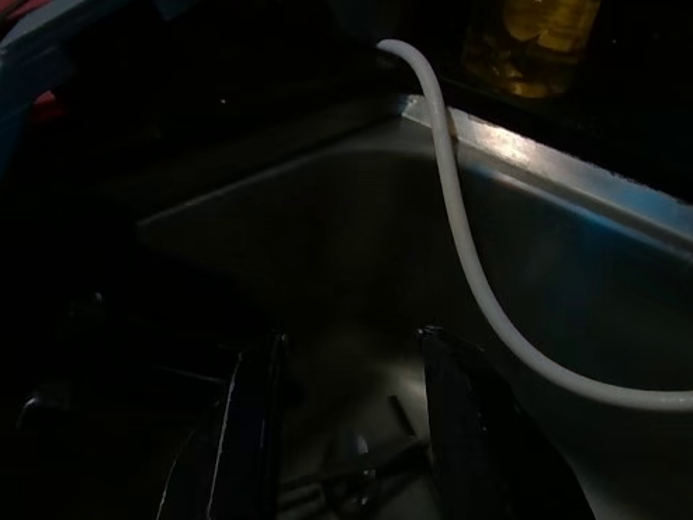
Estimate the distance between the camera and the point at <584, 270>. (in cm) A rough figure will do.
35 centimetres
Which is nearer to the camera, would you say: the point at <411, 158> or the point at <342, 371>?
the point at <411, 158>
Does the gap between the lens and the point at <465, 28> exceed 84 centimetres?
no
Looking at this photo, what's the depth of the point at <436, 280>? (in cm) A rough figure will do.
40 centimetres
What depth would a depth sensor at the camera report for the point at <329, 226>? (in cm) A rough figure will do.
38 centimetres
